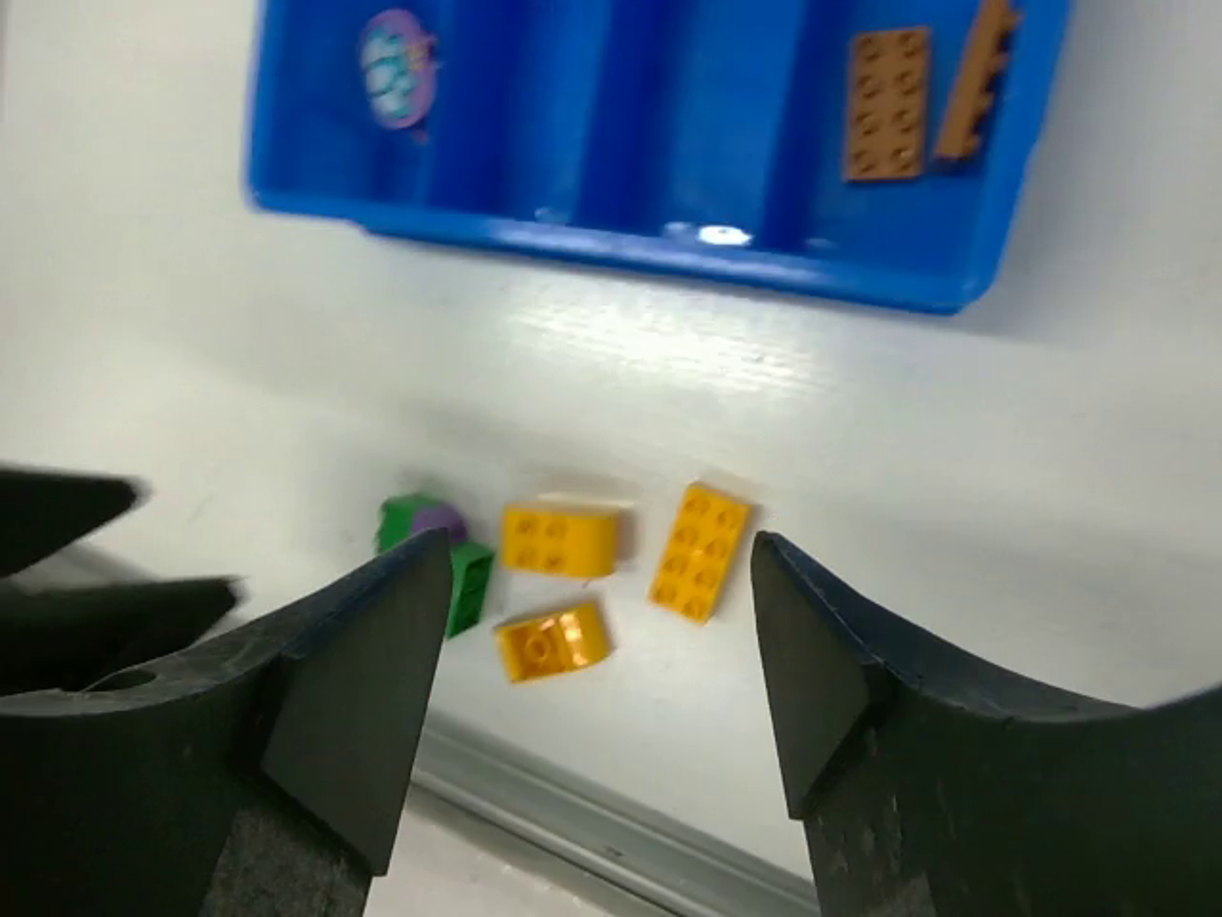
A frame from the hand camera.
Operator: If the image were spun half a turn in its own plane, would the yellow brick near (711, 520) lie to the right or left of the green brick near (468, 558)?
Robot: left
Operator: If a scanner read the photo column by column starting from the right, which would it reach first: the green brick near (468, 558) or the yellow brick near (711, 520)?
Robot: the yellow brick
